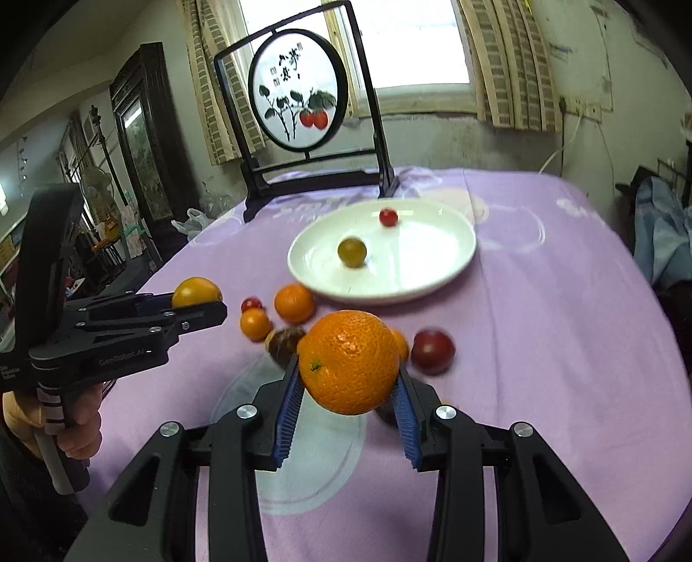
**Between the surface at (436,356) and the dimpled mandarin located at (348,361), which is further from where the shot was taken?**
the surface at (436,356)

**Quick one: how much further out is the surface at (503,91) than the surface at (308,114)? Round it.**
10 centimetres

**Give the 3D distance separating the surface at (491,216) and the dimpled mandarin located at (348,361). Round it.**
40 centimetres

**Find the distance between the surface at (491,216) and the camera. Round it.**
38 centimetres

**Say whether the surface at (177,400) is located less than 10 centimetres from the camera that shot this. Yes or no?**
no

